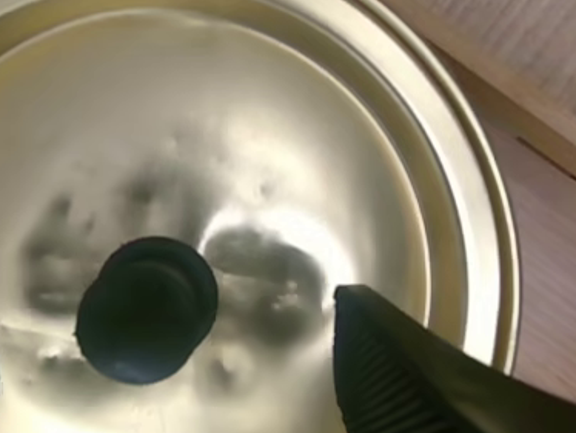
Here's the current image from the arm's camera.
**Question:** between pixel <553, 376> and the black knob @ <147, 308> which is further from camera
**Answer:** The more distant is pixel <553, 376>.

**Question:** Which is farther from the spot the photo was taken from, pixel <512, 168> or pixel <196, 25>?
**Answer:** The more distant is pixel <512, 168>.

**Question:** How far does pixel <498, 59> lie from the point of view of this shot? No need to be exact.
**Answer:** Somewhere near 21 centimetres.

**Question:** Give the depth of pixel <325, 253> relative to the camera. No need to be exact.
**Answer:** 14 centimetres, roughly.

